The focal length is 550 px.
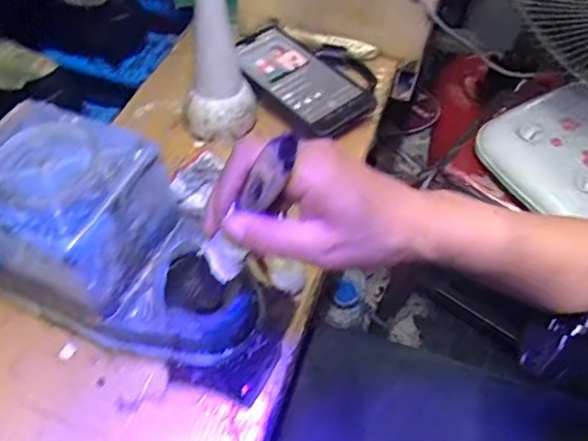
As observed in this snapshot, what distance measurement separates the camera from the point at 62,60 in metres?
0.627

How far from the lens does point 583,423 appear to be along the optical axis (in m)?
0.476

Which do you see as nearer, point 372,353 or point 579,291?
point 579,291

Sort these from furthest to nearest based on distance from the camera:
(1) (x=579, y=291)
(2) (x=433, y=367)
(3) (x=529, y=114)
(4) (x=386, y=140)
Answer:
(4) (x=386, y=140)
(3) (x=529, y=114)
(2) (x=433, y=367)
(1) (x=579, y=291)

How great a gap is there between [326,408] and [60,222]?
340mm

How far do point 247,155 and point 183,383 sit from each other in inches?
6.57

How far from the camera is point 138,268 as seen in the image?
14.62 inches

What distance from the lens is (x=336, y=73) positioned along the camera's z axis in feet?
1.776

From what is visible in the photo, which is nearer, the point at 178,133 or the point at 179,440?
the point at 179,440

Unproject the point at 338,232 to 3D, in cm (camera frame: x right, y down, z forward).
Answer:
(2.3, 0.6, 29.0)

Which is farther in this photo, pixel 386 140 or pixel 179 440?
pixel 386 140

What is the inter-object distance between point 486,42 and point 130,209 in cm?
110.4

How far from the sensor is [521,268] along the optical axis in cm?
31.9

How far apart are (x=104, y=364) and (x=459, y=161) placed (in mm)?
538

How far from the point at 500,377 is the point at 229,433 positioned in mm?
282

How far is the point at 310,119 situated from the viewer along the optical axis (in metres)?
0.504

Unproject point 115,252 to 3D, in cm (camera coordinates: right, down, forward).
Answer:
(-11.0, 2.0, 33.2)

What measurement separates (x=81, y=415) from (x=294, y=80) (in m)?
0.350

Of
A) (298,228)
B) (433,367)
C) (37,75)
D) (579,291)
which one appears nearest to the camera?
(298,228)

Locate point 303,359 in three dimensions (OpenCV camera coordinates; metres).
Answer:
(0.009, 0.141, 0.552)

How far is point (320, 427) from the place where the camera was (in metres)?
0.530

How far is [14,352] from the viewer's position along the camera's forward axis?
37.1 cm

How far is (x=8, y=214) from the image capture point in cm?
30.5
